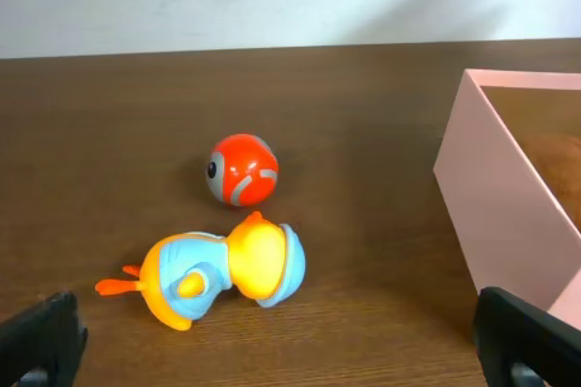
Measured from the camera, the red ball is 31.1 cm away.
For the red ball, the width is 5.4 cm.
